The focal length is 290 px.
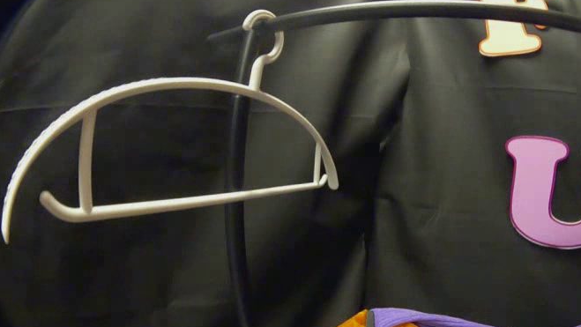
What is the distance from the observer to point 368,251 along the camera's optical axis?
705 millimetres

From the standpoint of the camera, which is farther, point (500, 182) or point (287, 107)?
point (500, 182)

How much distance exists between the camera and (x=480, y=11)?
140 millimetres

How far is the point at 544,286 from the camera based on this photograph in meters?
0.371

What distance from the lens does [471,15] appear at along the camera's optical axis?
5.70 inches

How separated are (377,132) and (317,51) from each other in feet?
0.850

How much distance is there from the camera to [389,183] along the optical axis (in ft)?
2.282

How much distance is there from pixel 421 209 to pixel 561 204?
0.341m

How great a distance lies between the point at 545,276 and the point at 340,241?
19.55 inches

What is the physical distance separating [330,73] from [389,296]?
65.9 cm

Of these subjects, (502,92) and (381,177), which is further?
(381,177)

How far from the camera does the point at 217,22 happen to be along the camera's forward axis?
16.58 inches

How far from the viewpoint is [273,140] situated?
50.4cm

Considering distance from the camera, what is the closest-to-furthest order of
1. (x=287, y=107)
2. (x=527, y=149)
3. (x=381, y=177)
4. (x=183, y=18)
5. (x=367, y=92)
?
1. (x=287, y=107)
2. (x=183, y=18)
3. (x=527, y=149)
4. (x=367, y=92)
5. (x=381, y=177)

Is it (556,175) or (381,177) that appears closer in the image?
(556,175)

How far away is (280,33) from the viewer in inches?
9.27

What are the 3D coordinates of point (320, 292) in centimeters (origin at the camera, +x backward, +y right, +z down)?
(-59.4, 5.3, 33.8)

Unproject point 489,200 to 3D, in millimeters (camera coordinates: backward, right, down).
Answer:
(-500, 431, 90)

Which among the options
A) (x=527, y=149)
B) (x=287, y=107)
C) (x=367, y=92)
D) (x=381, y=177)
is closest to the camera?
(x=287, y=107)

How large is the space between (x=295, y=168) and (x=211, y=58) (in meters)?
0.272

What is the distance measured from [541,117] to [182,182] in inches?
28.08

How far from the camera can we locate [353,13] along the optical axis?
18.7cm

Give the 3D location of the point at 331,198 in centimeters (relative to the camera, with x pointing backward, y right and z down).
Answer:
(-58.7, 8.4, 8.4)
